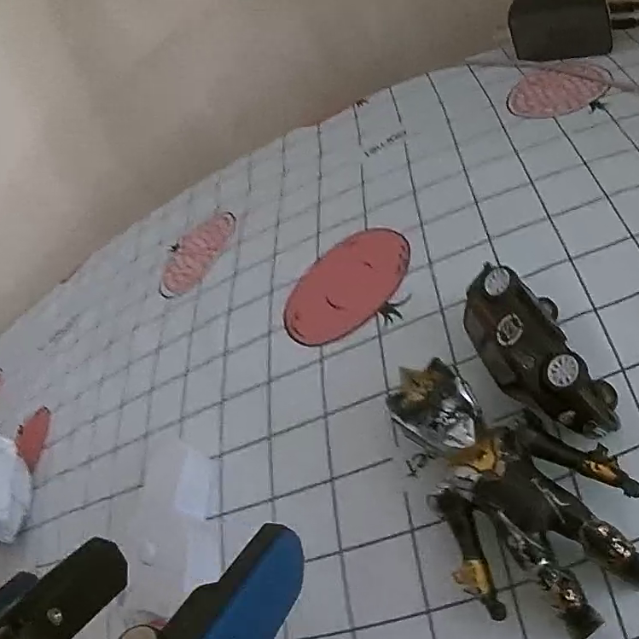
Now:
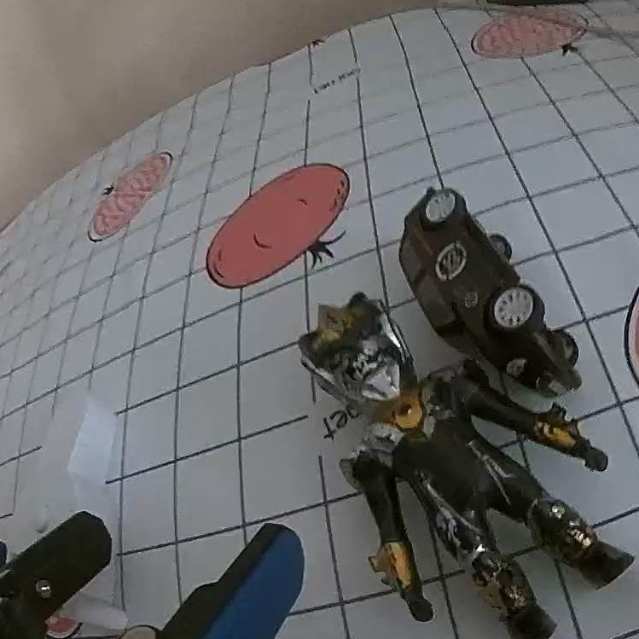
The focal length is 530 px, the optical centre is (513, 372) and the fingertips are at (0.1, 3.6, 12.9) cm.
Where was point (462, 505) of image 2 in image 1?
[528, 528]
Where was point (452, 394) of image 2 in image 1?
[517, 440]
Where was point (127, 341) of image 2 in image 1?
[215, 393]
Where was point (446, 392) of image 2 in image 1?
[512, 439]
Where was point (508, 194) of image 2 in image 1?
[551, 256]
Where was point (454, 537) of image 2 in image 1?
[523, 553]
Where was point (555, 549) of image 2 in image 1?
[602, 560]
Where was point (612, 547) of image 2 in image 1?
out of view
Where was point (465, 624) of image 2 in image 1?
[531, 623]
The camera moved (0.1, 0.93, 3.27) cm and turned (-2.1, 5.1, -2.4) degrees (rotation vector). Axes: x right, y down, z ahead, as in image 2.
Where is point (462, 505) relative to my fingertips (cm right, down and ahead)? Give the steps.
Match in image 1: (528, 528)
Lens distortion: too large to triangulate
Depth ≈ 11.3 cm
Right of the camera = (x - centre x) × depth / focal length = (462 - 513) × 11.3 / 530 = -1.1 cm
Down from the camera = (y - centre y) × depth / focal length = (505 - 372) × 11.3 / 530 = 2.8 cm
From the fingertips = (right, down, depth) - fingertips = (-1.1, 2.8, 11.3) - (0.1, 3.6, 12.9) = (-1.2, -0.8, -1.6) cm
Between the fingers? maybe
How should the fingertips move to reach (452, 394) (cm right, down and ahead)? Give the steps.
Match in image 1: (517, 440)
Lens distortion: small
With the camera's turn undone = (517, 440) rotated by (2.1, -5.1, 2.4) degrees = (467, 420)
Shift in y = 420 - 394 = 26 px
Pixels from centre = 420 - 372 = 48 px
Depth = (focal length × move down - pixels from centre × move ahead) / shift = (530 × 0.93 - 48 × 3.27) / 26 = (492.9 - 156.96) / 26 = 335.94 / 26 = 12.9 cm
Right of the camera = (x - centre x) × depth / focal length = (452 - 513) × 12.9 / 530 = -1.5 cm
Down from the camera = (y - centre y) × depth / focal length = (394 - 372) × 12.9 / 530 = 0.5 cm
From the fingertips = (right, down, depth) - fingertips = (-1.5, 0.5, 12.9) - (0.1, 3.6, 12.9) = (-1.6, -3.1, 0.0) cm
Between the fingers? no
